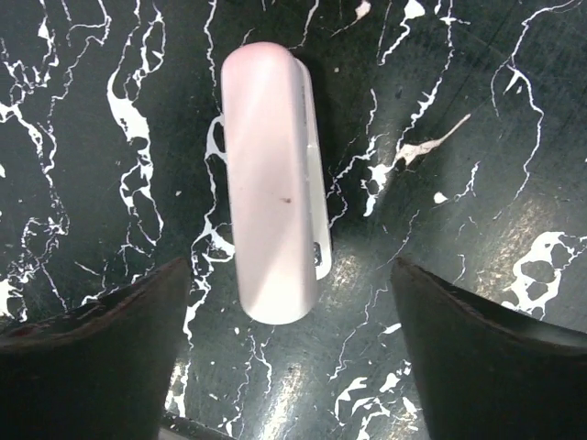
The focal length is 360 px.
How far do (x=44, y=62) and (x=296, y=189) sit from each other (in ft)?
0.49

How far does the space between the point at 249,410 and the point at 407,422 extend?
0.10m

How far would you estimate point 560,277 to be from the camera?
0.17 m

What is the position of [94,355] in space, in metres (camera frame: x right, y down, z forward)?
(-0.044, 0.029, 0.077)

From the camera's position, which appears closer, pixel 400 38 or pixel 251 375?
pixel 400 38

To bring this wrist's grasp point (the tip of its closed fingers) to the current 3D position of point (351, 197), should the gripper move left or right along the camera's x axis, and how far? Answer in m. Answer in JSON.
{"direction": "right", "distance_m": 0.029}

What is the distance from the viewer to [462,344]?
0.09m

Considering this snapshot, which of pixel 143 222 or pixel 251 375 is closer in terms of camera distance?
pixel 143 222

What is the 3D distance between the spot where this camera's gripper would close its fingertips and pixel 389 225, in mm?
59

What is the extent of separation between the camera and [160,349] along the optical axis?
0.12 meters

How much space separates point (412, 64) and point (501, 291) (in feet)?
0.39

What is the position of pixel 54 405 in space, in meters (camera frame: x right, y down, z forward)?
(-0.045, 0.033, 0.065)

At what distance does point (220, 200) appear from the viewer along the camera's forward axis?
0.19 m

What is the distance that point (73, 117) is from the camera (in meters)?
0.18

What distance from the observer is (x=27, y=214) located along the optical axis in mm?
205

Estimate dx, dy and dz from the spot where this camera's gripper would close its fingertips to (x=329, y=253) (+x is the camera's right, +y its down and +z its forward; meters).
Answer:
(0.019, -0.004, 0.038)

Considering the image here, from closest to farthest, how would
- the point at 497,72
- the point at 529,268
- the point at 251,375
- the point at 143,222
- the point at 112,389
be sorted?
the point at 112,389 < the point at 497,72 < the point at 529,268 < the point at 143,222 < the point at 251,375

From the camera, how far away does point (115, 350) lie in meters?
0.09

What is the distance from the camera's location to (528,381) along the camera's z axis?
6.4cm

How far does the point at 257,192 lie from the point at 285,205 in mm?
12

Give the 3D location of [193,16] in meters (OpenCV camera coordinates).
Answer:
(-0.047, -0.094, 0.161)

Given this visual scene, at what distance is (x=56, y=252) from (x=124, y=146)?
8.2 cm

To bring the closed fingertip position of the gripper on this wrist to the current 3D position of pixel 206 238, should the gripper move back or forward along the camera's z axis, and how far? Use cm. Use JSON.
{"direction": "forward", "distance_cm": 4.5}

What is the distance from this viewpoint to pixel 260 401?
22.4 centimetres

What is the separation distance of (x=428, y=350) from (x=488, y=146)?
0.10m

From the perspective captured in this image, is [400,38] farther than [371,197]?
No

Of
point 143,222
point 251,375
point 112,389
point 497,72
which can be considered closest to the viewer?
point 112,389
